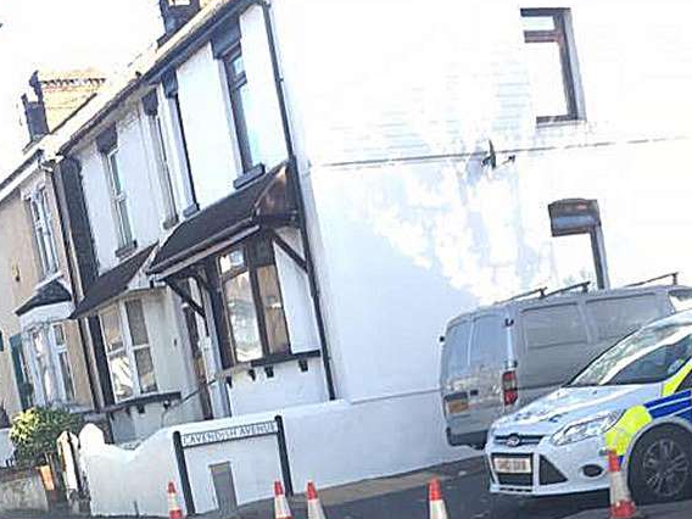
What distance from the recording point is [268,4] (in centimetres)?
1644

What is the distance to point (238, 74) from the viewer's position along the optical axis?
17848 mm

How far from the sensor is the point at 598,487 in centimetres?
995

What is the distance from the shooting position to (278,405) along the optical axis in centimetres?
1755

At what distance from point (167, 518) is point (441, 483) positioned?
3921 mm

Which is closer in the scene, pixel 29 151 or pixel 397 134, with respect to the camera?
pixel 397 134

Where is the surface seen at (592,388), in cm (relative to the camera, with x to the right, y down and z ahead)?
(230, 120, 1065)

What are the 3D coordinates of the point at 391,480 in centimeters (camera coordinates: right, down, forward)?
(62, 302, 1566)

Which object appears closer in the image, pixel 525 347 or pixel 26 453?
pixel 525 347

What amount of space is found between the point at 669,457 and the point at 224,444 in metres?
7.24

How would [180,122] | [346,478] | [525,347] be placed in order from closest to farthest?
[525,347] < [346,478] < [180,122]

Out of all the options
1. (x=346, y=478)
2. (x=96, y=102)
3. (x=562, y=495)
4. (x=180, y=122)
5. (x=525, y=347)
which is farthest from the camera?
(x=96, y=102)

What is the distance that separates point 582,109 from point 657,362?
30.2ft

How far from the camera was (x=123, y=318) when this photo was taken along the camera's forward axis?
2261cm

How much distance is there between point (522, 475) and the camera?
1034 cm

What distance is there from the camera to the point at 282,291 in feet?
57.0

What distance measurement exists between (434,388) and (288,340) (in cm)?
236

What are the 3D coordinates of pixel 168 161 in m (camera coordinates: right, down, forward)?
(-3.16, -1.75, 20.46)

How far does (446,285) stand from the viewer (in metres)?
17.2

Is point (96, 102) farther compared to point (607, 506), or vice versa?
point (96, 102)

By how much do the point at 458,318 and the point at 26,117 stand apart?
55.8ft

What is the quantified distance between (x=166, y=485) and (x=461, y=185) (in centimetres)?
625

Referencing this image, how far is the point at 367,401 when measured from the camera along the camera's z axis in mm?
16217
